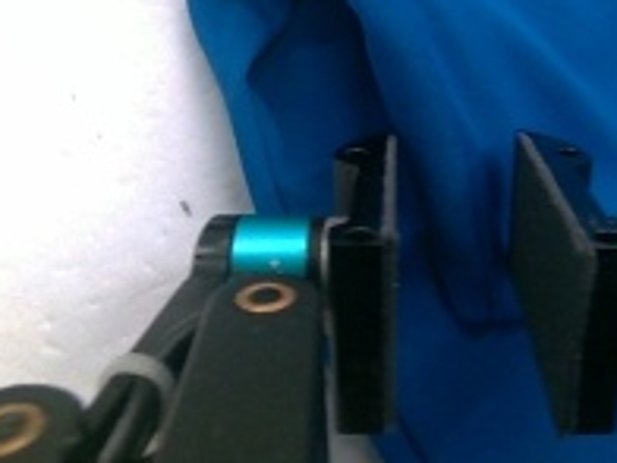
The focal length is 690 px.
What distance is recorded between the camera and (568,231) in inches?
2.93

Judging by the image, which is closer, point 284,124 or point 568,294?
point 568,294

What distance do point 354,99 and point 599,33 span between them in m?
0.05

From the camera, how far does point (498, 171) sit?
0.10 meters

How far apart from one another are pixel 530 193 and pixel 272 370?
0.05 m

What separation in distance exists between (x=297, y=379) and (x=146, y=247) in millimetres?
61

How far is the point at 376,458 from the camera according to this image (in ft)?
0.32

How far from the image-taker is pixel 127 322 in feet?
0.36

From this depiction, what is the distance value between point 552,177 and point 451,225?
1.8 cm

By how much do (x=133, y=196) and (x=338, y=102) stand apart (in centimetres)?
3.8

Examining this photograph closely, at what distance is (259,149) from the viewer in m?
0.10

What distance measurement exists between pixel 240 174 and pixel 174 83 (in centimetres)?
2.6

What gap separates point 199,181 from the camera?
0.386 ft

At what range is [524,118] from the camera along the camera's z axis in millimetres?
106

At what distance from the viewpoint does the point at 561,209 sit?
77mm

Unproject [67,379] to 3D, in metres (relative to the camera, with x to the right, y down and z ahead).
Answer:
(-0.035, 0.021, 0.106)

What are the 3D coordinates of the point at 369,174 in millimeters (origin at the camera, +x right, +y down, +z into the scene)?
(8, -7, 88)

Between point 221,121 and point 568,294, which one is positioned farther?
point 221,121

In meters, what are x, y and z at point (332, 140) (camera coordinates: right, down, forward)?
(0.004, -0.014, 0.105)

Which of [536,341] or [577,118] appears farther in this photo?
[577,118]

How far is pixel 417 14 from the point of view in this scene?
10.1 cm
